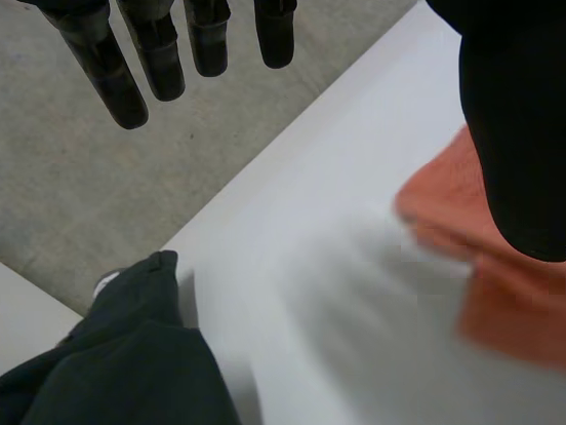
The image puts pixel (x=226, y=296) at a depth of 38 cm.
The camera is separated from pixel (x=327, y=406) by 21 cm.
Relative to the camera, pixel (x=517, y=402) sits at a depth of 15 cm.
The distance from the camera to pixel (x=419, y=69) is 45 cm.
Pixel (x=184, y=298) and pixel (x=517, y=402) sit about 37 cm from each other.
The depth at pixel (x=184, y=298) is 46 cm.
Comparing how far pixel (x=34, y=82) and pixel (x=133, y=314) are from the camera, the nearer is pixel (x=133, y=314).
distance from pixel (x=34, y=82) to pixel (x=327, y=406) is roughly 62 cm
